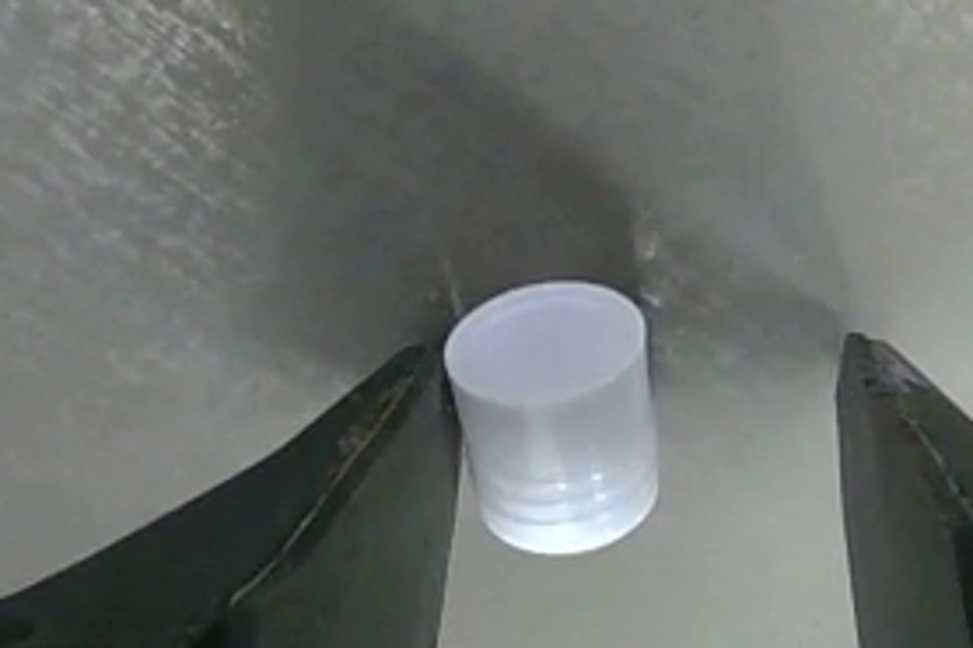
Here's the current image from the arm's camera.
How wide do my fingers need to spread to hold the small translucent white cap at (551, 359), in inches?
Measured across, the small translucent white cap at (551, 359) comes to 0.8 in.
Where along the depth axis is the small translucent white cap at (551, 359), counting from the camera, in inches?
The small translucent white cap at (551, 359) sits 5.3 in from the camera.
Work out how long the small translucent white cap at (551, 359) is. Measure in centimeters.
The length of the small translucent white cap at (551, 359) is about 2.8 cm.
